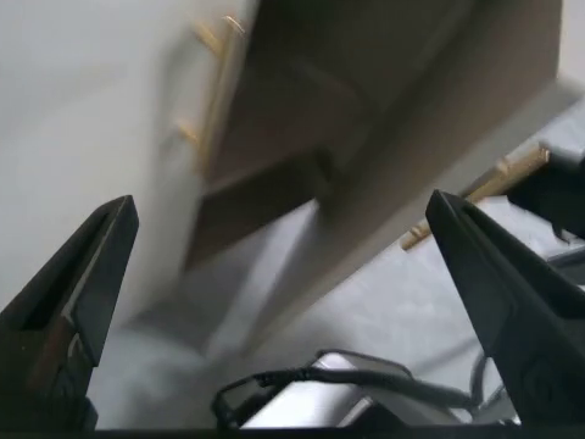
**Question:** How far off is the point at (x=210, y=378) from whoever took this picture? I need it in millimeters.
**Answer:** 763 millimetres or so.

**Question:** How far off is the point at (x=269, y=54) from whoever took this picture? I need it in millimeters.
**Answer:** 673 millimetres or so.

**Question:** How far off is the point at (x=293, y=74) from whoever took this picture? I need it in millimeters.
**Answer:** 667 millimetres or so.

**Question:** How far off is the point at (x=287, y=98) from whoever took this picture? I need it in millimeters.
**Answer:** 635 millimetres or so.

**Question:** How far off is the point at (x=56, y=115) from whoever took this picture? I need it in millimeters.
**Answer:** 187 millimetres or so.

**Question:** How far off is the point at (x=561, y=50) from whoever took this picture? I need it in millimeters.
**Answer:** 213 millimetres or so.

